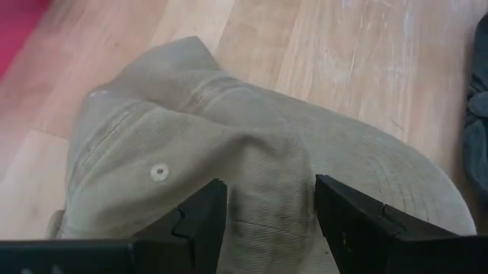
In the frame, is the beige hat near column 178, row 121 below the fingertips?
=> no
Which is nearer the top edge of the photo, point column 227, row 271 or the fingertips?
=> the fingertips
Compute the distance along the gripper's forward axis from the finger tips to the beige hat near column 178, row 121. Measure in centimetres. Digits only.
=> 1.4
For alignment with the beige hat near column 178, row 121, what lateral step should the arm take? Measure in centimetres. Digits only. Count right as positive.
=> -4.1
